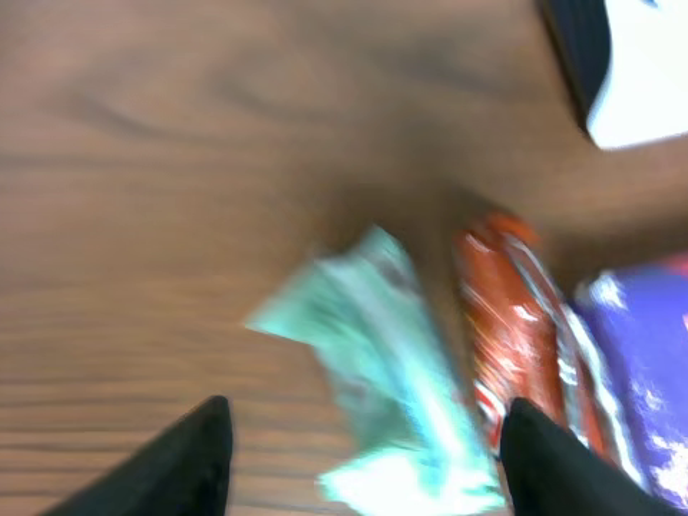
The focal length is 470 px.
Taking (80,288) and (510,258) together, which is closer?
(510,258)

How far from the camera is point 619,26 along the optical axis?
174 millimetres

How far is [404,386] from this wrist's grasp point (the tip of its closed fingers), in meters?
0.073

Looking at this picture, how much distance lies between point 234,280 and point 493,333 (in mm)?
125

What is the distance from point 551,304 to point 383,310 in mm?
62

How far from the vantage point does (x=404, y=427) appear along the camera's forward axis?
0.533ft

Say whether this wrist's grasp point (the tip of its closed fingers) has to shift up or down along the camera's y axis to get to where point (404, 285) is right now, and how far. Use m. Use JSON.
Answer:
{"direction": "up", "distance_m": 0.023}

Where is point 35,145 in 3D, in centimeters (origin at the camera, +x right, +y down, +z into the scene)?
(-17.1, -6.3, 26.4)

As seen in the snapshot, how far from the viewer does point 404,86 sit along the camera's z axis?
248 mm

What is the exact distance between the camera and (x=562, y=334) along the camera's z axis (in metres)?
0.165

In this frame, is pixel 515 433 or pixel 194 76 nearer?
pixel 515 433

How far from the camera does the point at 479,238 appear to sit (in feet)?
0.622

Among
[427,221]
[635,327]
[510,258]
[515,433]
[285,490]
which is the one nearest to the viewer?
[515,433]

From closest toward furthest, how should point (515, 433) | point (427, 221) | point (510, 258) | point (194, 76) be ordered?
point (515, 433) → point (510, 258) → point (427, 221) → point (194, 76)

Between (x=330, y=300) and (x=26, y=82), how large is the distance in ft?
0.775

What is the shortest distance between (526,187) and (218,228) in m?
0.156

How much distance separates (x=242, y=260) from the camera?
9.19 inches

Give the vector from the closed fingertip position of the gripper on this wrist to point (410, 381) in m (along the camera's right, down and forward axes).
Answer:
(0.021, 0.010, 0.070)

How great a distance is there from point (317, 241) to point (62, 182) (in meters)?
0.145

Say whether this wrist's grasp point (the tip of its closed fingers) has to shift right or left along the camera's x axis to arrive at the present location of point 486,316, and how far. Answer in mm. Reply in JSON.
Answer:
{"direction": "right", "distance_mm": 54}

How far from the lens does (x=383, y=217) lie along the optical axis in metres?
0.231

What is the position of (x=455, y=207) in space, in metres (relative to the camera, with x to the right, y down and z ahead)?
(0.055, -0.025, 0.229)

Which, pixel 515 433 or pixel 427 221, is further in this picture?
pixel 427 221

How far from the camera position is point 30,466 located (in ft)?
0.719

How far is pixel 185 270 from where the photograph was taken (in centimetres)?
23.5

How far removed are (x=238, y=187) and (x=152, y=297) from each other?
0.070 m

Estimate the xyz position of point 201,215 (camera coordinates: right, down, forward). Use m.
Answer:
(-0.073, -0.022, 0.242)
